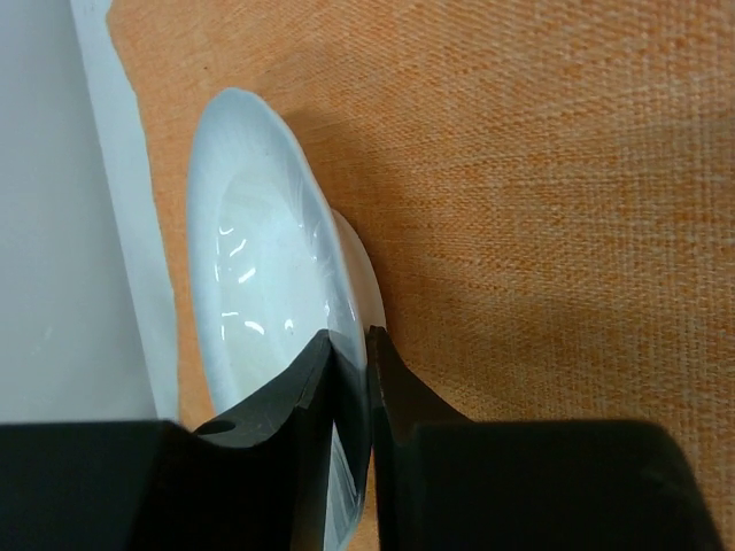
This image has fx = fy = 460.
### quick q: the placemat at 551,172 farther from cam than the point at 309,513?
Yes

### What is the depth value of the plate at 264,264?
Somewhere near 20.8 cm.

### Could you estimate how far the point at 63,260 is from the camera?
That's 61.7 cm.

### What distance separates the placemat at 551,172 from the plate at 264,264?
About 13.7 cm, straight-line.

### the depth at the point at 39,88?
Looks like 58.6 cm.

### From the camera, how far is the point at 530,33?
10.4 cm, roughly.

